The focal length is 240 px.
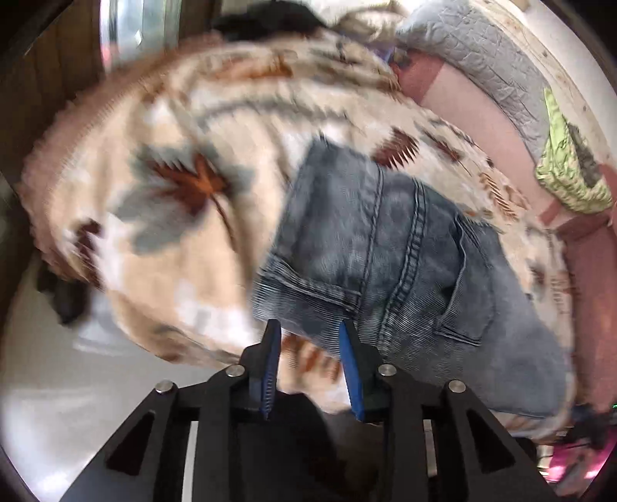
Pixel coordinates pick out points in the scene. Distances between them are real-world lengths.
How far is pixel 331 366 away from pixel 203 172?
0.20 metres

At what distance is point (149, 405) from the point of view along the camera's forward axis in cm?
5.2

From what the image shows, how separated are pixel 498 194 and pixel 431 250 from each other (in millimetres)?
468

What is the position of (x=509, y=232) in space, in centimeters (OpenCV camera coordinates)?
(43.5, -7.1, 36.9)

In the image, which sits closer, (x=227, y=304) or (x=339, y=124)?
(x=227, y=304)

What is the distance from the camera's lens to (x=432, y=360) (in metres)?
0.17

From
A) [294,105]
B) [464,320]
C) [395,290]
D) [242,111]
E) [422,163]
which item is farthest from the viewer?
[422,163]

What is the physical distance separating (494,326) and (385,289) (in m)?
0.18

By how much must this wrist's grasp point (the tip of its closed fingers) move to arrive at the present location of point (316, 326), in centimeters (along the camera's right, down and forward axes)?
(0.6, 0.3, 1.5)

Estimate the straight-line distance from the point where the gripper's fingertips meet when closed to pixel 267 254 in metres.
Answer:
0.05

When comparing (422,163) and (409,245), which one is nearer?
(409,245)

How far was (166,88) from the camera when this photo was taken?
222 mm

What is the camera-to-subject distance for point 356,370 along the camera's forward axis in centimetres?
7.8

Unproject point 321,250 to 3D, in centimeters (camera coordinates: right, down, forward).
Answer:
(0.9, -1.0, 16.2)

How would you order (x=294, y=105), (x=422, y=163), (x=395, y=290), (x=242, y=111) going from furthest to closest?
(x=422, y=163) > (x=294, y=105) > (x=242, y=111) > (x=395, y=290)

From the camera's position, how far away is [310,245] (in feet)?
0.53

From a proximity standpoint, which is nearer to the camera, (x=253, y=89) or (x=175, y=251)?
(x=175, y=251)

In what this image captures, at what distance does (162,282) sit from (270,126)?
0.694 ft

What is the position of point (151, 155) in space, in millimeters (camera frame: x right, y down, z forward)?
(-159, -112, 183)

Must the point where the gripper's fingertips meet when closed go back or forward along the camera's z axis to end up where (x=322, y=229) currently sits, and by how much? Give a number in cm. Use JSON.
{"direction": "forward", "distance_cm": 3.9}

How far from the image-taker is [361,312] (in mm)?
156

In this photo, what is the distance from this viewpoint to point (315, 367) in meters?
0.18

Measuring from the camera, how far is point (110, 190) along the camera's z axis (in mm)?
162

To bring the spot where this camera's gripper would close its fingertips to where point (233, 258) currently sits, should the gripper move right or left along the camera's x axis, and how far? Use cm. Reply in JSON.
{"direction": "left", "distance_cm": 5.5}

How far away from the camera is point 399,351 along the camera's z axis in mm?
163

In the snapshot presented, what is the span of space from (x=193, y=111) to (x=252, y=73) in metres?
0.13

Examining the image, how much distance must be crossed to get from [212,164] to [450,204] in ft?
0.79
